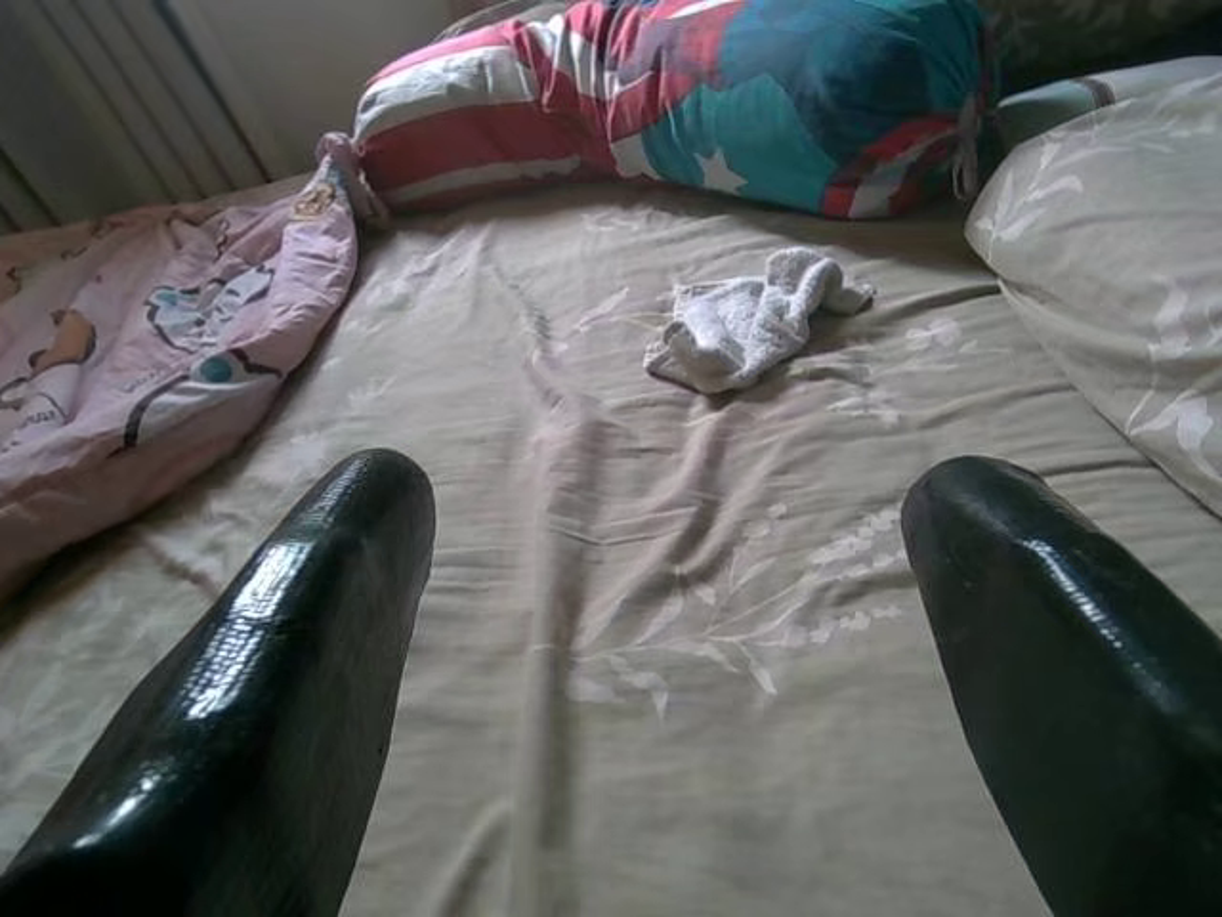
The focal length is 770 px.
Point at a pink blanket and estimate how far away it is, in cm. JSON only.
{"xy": [149, 342], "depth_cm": 89.0}
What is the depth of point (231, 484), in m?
0.679
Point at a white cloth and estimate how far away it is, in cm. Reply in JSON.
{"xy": [732, 329], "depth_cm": 63.9}
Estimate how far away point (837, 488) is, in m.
0.489
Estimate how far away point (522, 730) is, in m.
0.402
